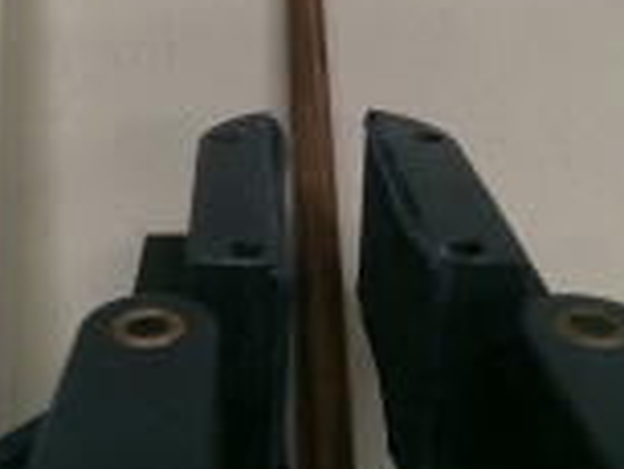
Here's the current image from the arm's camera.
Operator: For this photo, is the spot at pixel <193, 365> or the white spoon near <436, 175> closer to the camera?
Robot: Not visible
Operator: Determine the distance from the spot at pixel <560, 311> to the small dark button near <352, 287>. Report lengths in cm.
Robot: No small dark button visible
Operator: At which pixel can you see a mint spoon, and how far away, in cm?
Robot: Not visible
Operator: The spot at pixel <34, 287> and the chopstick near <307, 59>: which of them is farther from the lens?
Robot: The chopstick near <307, 59>
